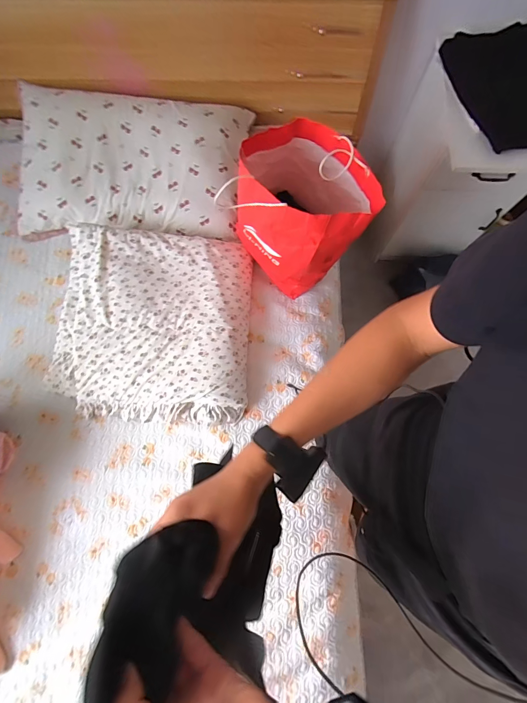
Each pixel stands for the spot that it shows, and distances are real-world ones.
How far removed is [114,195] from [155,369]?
0.56 metres

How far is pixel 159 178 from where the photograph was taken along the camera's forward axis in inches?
39.97

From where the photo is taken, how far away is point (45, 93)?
3.303ft

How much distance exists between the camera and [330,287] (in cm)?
106.2

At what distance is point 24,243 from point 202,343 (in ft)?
2.30

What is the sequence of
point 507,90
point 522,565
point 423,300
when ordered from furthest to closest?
point 507,90, point 423,300, point 522,565

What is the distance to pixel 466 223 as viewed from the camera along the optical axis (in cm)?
123.3

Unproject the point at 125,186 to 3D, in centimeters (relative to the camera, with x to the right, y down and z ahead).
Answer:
(-42.1, -50.1, 102.7)

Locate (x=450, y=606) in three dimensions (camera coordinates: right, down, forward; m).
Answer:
(0.201, 0.274, 0.362)

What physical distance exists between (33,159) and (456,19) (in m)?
1.29

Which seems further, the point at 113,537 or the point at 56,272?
the point at 56,272

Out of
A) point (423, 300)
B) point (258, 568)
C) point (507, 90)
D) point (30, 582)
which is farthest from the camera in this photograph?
point (507, 90)

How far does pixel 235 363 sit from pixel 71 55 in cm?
100.2

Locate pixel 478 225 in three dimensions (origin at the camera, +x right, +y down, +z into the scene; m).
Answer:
(0.783, -0.460, 1.229)

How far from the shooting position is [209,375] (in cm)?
88.5

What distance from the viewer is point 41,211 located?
3.372ft

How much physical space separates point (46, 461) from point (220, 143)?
1030mm

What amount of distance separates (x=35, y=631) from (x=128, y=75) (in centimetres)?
153.0

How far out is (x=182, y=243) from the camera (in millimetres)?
955

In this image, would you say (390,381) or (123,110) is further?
(123,110)

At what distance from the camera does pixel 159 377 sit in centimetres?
89.0

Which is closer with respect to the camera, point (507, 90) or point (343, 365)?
point (343, 365)

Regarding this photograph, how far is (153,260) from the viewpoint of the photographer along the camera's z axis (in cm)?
95.5
